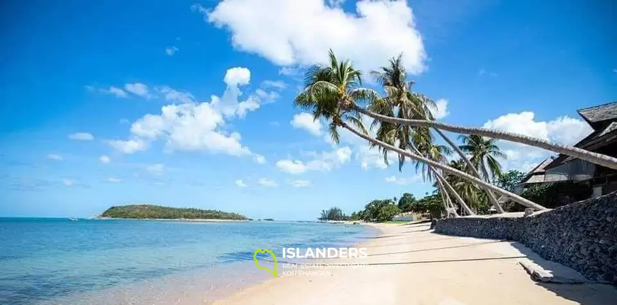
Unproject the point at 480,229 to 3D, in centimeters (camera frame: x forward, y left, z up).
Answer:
(1512, -724, -325)

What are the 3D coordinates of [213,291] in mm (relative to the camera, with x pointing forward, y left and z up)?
(8031, 2134, -3104)

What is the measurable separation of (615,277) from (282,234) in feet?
108

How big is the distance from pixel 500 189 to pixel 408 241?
21.4ft

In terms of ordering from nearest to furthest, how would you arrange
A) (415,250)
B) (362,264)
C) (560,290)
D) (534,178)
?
(560,290) → (362,264) → (415,250) → (534,178)

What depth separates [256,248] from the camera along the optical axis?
1889 cm

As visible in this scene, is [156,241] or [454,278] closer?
[454,278]

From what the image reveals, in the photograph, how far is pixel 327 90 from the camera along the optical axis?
13688 mm

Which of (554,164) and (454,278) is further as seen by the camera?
(554,164)

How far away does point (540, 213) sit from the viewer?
895 cm

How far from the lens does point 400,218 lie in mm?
71875

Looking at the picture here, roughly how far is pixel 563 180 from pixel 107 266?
67.3ft

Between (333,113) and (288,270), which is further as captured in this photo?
(333,113)

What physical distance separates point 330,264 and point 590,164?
11055 millimetres

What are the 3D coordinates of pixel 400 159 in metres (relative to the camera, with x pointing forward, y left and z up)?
(25.11, -6.40, -0.49)

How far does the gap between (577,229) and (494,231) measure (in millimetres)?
8015

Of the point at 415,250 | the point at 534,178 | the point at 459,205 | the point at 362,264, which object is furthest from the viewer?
the point at 459,205

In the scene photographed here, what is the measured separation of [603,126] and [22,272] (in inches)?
755

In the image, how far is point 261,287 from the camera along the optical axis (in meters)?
8.03

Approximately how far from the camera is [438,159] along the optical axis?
97.8 ft

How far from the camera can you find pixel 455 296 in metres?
5.39

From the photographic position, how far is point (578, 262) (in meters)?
5.88

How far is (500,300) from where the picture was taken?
4.91m
